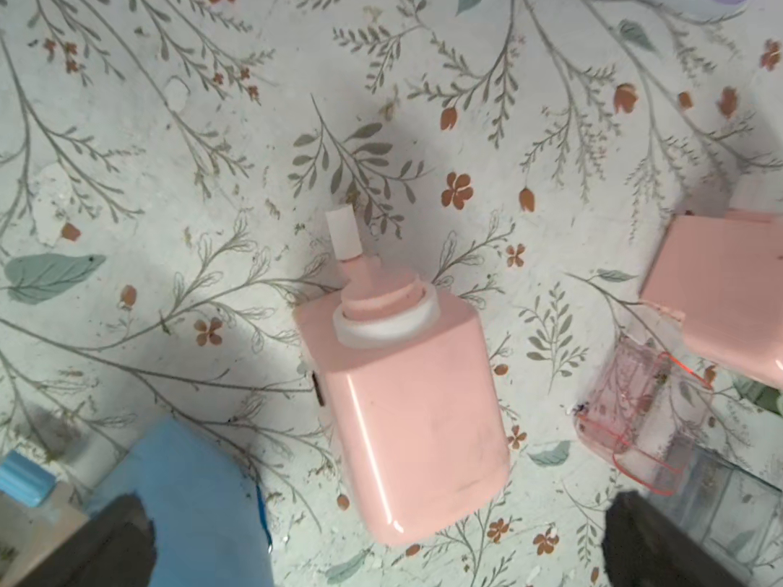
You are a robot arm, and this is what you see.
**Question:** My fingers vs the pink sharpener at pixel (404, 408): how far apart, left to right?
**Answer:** Just about 4 mm to the right.

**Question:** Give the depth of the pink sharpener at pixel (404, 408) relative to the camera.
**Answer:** The depth is 143 mm.

